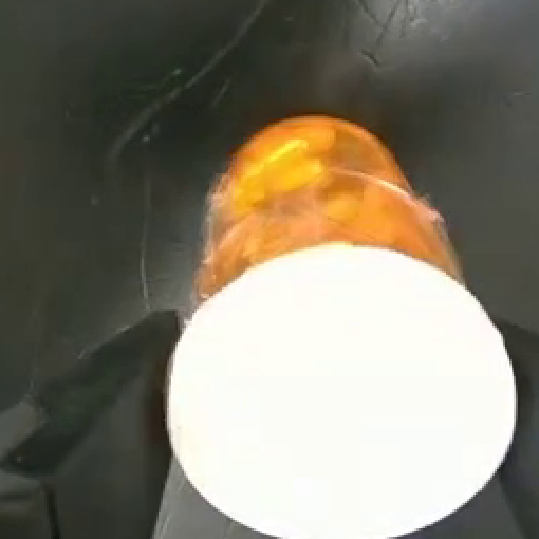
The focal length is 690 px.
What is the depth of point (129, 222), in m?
0.15
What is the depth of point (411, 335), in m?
0.08
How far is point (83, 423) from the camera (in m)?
0.07
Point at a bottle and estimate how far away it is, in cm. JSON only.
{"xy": [341, 402], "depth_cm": 8.2}
